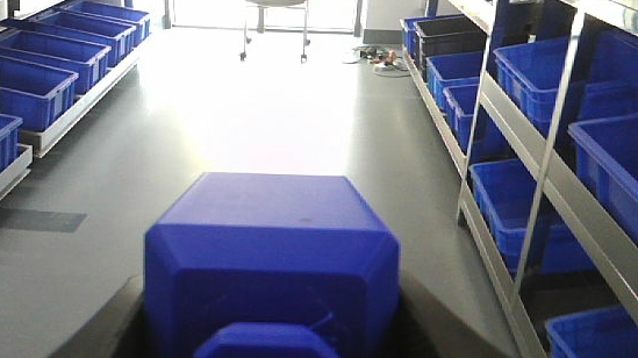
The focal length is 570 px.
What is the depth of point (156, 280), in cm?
9.7
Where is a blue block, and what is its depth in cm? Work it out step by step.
Position in the image: (278, 249)
Opposite edges: (147, 308), (395, 308)
Span in the image = 395 - 147 = 248 px
Actual span ≈ 4.2 cm
Depth = focal length · actual span / span in the image = 570 · 4.2 / 248 = 9.7 cm
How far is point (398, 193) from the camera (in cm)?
232.3
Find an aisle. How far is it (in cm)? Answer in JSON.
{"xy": [194, 111], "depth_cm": 321.2}
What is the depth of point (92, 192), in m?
2.307
